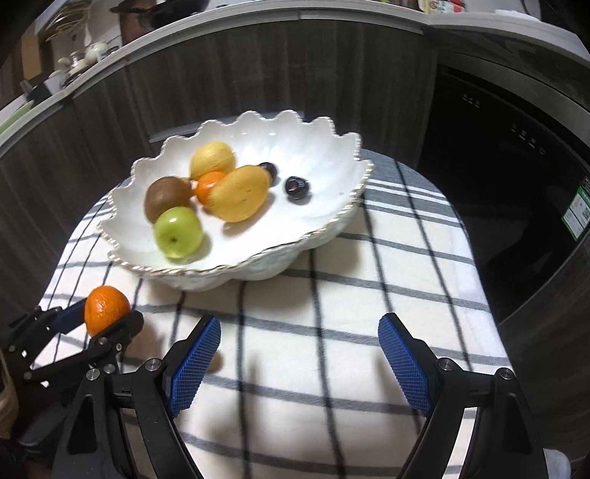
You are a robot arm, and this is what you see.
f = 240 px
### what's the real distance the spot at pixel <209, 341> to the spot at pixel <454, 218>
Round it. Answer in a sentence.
The 3D distance between the spot at pixel <209, 341> and the spot at pixel <454, 218> comes to 28 cm.

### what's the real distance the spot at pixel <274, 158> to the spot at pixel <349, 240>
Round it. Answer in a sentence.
The 3D distance between the spot at pixel <274, 158> and the spot at pixel <349, 240> comes to 16 cm.

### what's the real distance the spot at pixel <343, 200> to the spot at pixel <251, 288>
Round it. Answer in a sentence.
The 3D distance between the spot at pixel <343, 200> and the spot at pixel <251, 288> comes to 12 cm.

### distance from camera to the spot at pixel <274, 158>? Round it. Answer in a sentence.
The depth of the spot at pixel <274, 158> is 31 cm.

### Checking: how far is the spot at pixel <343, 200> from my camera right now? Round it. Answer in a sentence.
The camera sees the spot at pixel <343, 200> at a depth of 22 cm.

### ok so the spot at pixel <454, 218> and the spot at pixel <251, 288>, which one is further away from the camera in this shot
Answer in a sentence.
Between the spot at pixel <454, 218> and the spot at pixel <251, 288>, the greater distance from the camera belongs to the spot at pixel <454, 218>.

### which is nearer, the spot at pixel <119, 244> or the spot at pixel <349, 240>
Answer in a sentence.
The spot at pixel <119, 244> and the spot at pixel <349, 240> differ in depth, and the closer of them is the spot at pixel <119, 244>.

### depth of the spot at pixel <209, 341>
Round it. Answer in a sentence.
As far as I can tell, the spot at pixel <209, 341> is 10 cm from the camera.

